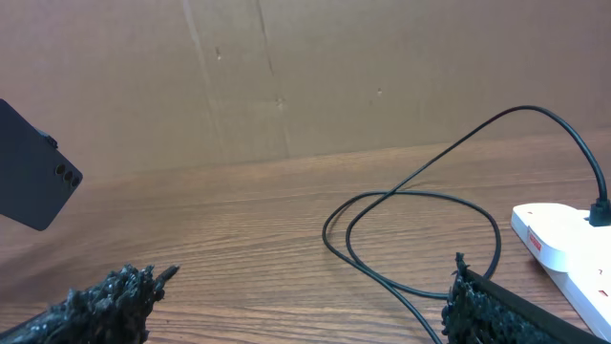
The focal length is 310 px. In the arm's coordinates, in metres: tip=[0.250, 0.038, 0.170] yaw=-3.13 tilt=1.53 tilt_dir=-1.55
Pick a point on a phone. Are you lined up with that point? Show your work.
Phone: pixel (34, 182)
Going straight down, the gripper lands: below the picture
Gap right in the picture ~ -0.276 m
Gap up in the picture ~ 0.195 m
Picture right, in the arm's axes = (cos(yaw), sin(yaw)) = (cos(-3.13), sin(-3.13)) = (-1.000, -0.012)
Picture up, in the arm's axes = (-sin(yaw), cos(yaw)) = (0.012, -1.000)
Move = gap right * picture right + gap up * picture up = -0.276 * (-1.000, -0.012) + 0.195 * (0.012, -1.000) = (0.278, -0.192) m
Goal = tip + move = (0.250, 0.038) + (0.278, -0.192) = (0.528, -0.154) m
Length of the move = sqrt(0.278**2 + (-0.192)**2) = 0.338 m
Lined up (within 0.02 m)? 0.338 >= 0.02, so no
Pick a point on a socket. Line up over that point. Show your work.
Socket: pixel (563, 243)
Going straight down, the gripper lands: below the picture
Gap right in the picture ~ 0.198 m
Gap up in the picture ~ 0.135 m
Picture right, in the arm's axes = (cos(yaw), sin(yaw)) = (cos(-3.13), sin(-3.13)) = (-1.000, -0.012)
Picture up, in the arm's axes = (-sin(yaw), cos(yaw)) = (0.012, -1.000)
Move = gap right * picture right + gap up * picture up = 0.198 * (-1.000, -0.012) + 0.135 * (0.012, -1.000) = (-0.196, -0.137) m
Goal = tip + move = (0.250, 0.038) + (-0.196, -0.137) = (0.054, -0.099) m
Length of the move = sqrt((-0.196)**2 + (-0.137)**2) = 0.239 m
Lined up before the move (within 0.02 m)? 0.239 >= 0.02, so no
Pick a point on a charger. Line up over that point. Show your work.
Charger: pixel (600, 213)
Going straight down, the gripper lands: below the picture
Gap right in the picture ~ 0.230 m
Gap up in the picture ~ 0.144 m
Picture right, in the arm's axes = (cos(yaw), sin(yaw)) = (cos(-3.13), sin(-3.13)) = (-1.000, -0.012)
Picture up, in the arm's axes = (-sin(yaw), cos(yaw)) = (0.012, -1.000)
Move = gap right * picture right + gap up * picture up = 0.230 * (-1.000, -0.012) + 0.144 * (0.012, -1.000) = (-0.228, -0.147) m
Goal = tip + move = (0.250, 0.038) + (-0.228, -0.147) = (0.022, -0.109) m
Length of the move = sqrt((-0.228)**2 + (-0.147)**2) = 0.271 m
Lined up before the move (within 0.02 m)? 0.271 >= 0.02, so no
